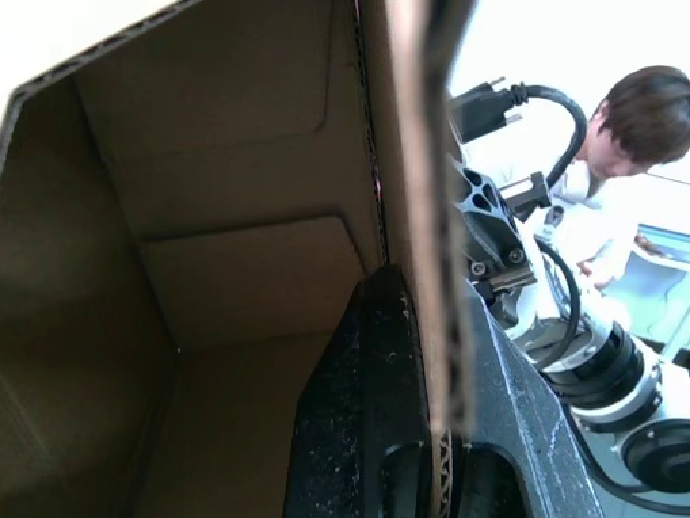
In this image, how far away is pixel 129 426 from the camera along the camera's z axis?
0.15 metres

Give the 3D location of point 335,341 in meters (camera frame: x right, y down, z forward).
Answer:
(-0.001, 0.011, 0.073)

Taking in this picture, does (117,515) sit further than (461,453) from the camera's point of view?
Yes

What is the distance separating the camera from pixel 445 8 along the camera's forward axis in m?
0.05

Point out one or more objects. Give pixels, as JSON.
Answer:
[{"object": "person", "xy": [625, 145]}]

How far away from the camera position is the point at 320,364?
0.07 metres

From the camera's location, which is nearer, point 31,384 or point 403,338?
point 403,338

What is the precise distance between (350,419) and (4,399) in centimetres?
8.8

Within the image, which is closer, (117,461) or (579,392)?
(117,461)

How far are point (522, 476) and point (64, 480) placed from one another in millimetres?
111

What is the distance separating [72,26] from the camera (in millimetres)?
49

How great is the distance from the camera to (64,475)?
12.6 cm

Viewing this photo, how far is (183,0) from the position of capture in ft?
0.17

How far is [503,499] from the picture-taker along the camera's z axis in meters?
0.06

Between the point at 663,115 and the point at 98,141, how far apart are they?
3.191 feet

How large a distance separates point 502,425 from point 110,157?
0.14 m

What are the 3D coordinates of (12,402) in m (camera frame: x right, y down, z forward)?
(-0.071, 0.030, 0.115)

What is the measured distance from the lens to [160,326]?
0.608 feet
